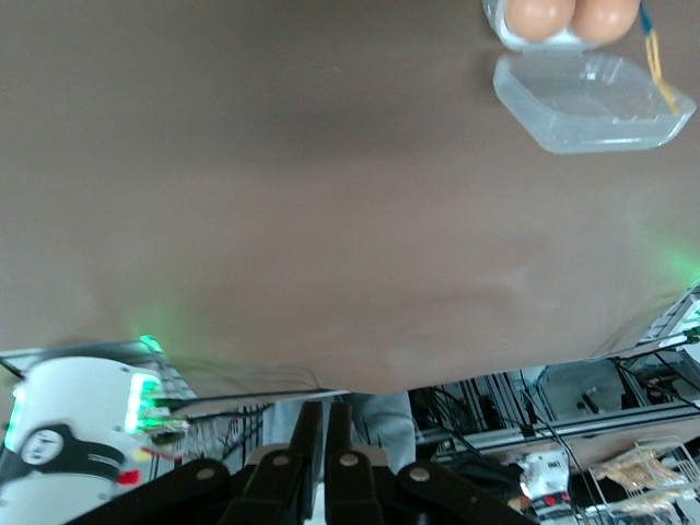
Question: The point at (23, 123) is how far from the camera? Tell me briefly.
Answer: Along the camera's viewing axis, the point at (23, 123) is 32.9 cm out.

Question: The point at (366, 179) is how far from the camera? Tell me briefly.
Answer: Along the camera's viewing axis, the point at (366, 179) is 42.6 cm out.

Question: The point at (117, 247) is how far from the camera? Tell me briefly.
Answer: Along the camera's viewing axis, the point at (117, 247) is 43.9 cm out.

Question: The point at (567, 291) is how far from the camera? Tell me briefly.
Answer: Along the camera's viewing axis, the point at (567, 291) is 64.8 cm out.

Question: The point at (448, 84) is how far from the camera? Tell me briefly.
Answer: Along the camera's viewing axis, the point at (448, 84) is 36.2 cm out.

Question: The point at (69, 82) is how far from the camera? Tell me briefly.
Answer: Along the camera's viewing axis, the point at (69, 82) is 31.3 cm out.

